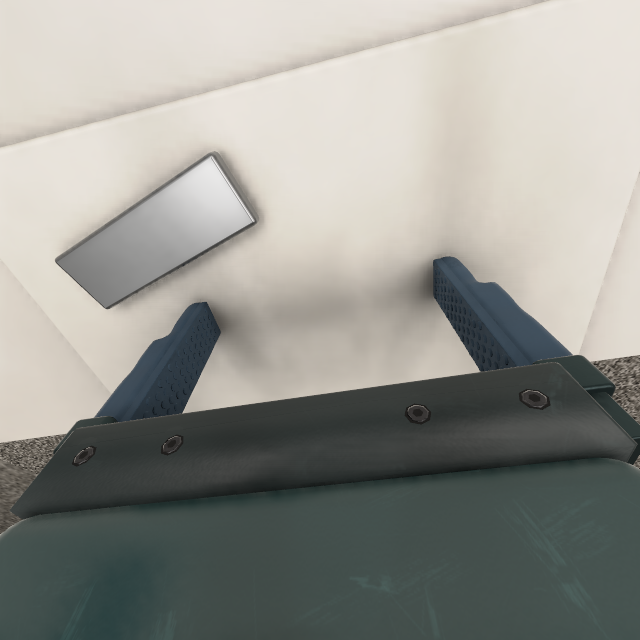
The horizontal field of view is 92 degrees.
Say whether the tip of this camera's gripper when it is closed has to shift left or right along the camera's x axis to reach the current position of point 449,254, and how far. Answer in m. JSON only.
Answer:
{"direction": "right", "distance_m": 0.059}

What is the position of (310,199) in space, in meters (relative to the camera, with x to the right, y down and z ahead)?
(-0.004, -0.050, 0.127)

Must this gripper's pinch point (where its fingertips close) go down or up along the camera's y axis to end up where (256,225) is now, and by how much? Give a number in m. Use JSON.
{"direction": "up", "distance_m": 0.030}

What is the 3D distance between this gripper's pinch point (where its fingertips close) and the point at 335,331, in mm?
22

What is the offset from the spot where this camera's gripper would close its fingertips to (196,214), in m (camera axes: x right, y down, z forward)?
(-0.049, -0.032, -0.030)

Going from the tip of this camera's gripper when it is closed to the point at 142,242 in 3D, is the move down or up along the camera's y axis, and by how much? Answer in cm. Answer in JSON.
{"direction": "up", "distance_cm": 2.2}

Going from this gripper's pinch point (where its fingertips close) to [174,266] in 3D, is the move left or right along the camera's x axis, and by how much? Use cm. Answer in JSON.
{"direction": "left", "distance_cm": 6.4}

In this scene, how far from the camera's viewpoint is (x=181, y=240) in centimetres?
12.9

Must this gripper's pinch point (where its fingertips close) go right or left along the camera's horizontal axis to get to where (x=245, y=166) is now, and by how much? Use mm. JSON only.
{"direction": "left", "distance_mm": 29}

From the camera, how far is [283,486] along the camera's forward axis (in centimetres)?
5.3

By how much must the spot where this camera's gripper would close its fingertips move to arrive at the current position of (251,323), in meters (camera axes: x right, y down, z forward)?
(-0.036, 0.013, 0.009)

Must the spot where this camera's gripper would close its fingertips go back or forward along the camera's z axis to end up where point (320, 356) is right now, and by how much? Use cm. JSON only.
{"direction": "forward", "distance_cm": 2.1}

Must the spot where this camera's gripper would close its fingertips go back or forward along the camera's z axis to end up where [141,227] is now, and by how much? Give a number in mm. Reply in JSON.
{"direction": "back", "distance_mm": 27}

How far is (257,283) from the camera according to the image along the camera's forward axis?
14.8 centimetres

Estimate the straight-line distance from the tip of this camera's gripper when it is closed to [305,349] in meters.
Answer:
0.03

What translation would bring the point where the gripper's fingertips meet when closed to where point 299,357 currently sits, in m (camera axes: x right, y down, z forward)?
(-0.011, 0.032, 0.021)

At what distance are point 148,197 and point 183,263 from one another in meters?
0.03

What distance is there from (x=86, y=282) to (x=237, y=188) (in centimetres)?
8.5

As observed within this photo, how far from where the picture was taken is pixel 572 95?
0.351 feet

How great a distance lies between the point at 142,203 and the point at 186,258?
26 mm
